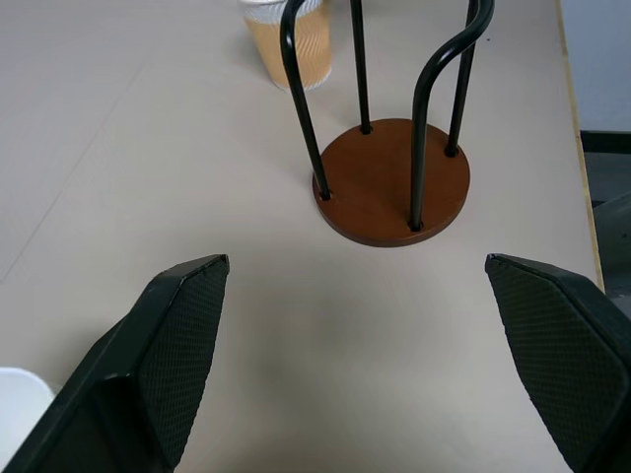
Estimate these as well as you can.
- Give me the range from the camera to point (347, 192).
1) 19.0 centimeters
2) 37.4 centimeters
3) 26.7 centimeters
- 3
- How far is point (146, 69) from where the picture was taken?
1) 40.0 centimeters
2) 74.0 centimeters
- 1
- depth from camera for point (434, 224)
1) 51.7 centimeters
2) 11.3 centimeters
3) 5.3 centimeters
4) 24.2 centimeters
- 4
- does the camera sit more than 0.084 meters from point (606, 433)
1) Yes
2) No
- 2
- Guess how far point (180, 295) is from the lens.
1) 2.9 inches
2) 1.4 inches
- 1
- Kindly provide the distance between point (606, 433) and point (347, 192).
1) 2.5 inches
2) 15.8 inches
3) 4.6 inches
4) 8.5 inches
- 4
